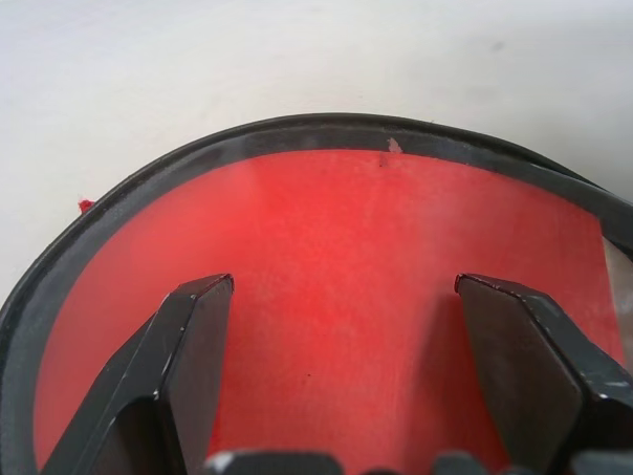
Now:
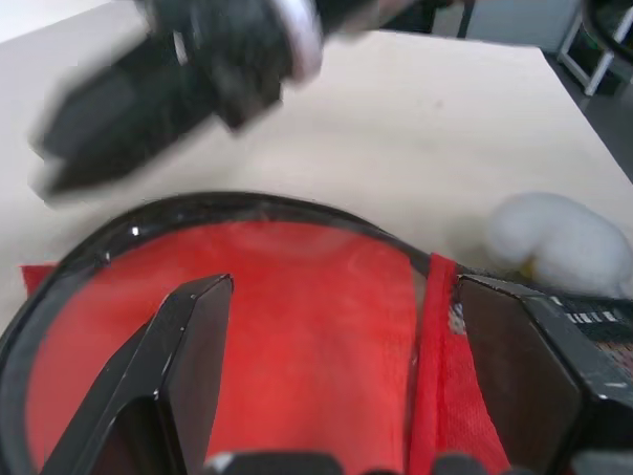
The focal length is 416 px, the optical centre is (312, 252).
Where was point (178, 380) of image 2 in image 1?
on the gripper
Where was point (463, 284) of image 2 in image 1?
on the gripper
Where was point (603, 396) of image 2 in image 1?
on the gripper
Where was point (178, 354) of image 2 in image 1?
on the gripper
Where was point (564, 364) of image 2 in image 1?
on the gripper
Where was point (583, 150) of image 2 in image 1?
out of view
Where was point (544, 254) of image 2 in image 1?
out of view
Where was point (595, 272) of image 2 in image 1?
out of view
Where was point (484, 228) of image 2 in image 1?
hidden
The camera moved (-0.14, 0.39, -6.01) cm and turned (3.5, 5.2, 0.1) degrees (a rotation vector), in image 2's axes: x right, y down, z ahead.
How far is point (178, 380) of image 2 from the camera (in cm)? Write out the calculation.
Match in image 1: it moves with the camera, so can't triangulate
Depth ≈ 6.2 cm
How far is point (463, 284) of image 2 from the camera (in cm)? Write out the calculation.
Match in image 1: it moves with the camera, so can't triangulate
Depth ≈ 10.3 cm
